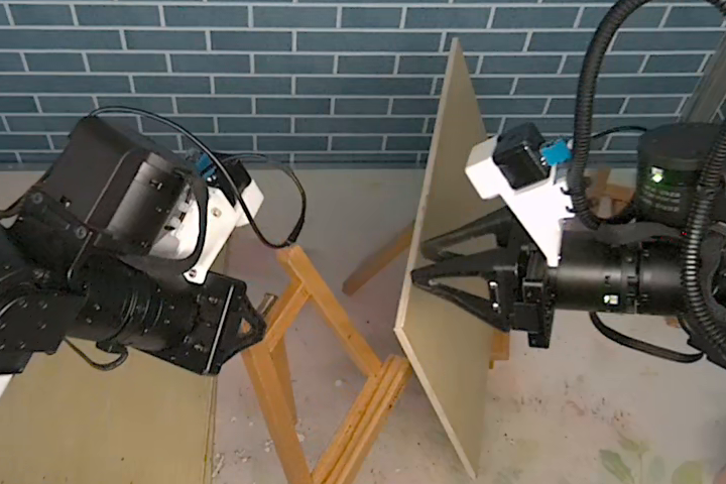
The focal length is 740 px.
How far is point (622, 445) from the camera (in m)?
0.934
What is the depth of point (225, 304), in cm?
47.7
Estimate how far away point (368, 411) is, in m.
0.731
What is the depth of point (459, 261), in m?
0.529
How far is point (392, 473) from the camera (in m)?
0.908
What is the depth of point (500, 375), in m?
0.981
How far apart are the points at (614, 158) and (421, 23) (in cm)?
45.3
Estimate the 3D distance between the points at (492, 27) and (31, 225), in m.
0.839
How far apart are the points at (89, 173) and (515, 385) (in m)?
0.754
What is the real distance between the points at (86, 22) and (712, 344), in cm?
89.8
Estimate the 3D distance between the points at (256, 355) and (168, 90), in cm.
66.3
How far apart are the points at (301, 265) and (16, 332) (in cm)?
29.2
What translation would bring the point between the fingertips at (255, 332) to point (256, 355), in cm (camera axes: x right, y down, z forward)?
0.1, 1.8, 0.2
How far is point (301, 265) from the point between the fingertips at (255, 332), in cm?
7.1
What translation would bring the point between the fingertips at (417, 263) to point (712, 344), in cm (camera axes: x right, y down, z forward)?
14.8, 4.2, -13.9
